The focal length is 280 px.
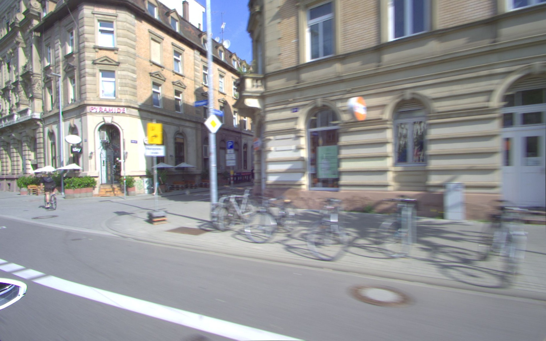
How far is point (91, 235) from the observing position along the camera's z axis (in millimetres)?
7281

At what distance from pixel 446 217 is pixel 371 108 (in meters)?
3.90

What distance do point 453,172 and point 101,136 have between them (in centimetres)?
2165

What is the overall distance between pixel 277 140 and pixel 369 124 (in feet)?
12.0

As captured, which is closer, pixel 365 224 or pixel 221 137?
pixel 365 224

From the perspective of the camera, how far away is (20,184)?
74.2 ft

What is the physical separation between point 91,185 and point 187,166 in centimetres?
728

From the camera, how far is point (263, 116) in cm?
1183

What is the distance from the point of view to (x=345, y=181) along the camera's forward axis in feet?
32.1

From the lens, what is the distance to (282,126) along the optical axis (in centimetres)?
1114

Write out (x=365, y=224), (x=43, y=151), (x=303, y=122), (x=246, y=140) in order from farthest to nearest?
(x=246, y=140), (x=43, y=151), (x=303, y=122), (x=365, y=224)

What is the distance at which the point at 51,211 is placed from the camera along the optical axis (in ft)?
37.9

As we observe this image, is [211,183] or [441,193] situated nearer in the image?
[441,193]

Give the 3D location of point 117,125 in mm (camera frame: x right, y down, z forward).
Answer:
(-11273, -3469, 20169)

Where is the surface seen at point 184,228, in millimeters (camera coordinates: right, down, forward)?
(-2514, 1421, 7882)

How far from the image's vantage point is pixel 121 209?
40.3 feet

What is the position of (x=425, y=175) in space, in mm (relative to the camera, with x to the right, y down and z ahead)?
(4708, -5, 8643)

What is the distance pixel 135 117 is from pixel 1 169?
2329 cm

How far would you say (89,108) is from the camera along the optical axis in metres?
19.6

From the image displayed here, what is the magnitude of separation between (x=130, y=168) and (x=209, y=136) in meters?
9.96

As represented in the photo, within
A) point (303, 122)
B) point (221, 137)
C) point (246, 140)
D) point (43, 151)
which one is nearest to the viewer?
point (303, 122)

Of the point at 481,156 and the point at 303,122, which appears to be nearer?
the point at 481,156

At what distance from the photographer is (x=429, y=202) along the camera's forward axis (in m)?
8.31
